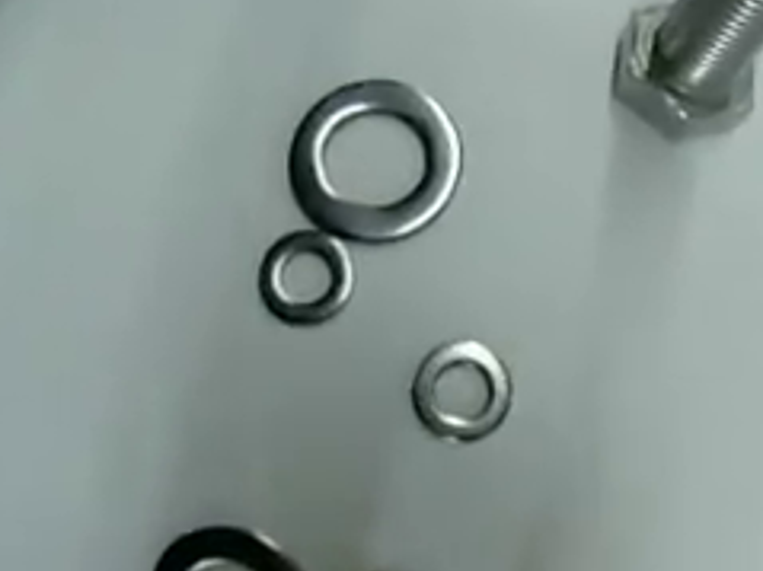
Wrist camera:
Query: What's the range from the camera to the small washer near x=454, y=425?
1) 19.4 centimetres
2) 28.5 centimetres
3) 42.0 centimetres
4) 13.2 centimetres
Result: 4)
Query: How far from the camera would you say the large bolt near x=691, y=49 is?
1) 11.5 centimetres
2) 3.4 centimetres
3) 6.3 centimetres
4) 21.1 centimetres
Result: 1)
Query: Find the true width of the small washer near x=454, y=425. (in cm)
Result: 1.9 centimetres.
